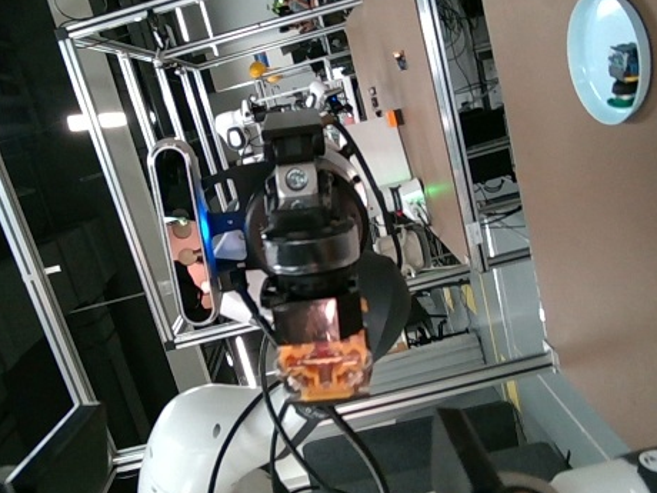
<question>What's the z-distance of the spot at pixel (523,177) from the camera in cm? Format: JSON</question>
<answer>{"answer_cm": 123.5}</answer>
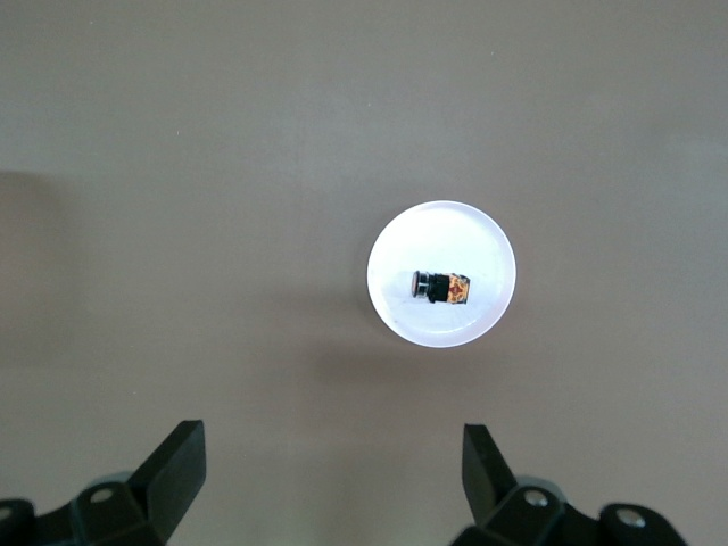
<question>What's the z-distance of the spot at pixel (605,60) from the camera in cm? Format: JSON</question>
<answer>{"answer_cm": 53.3}</answer>
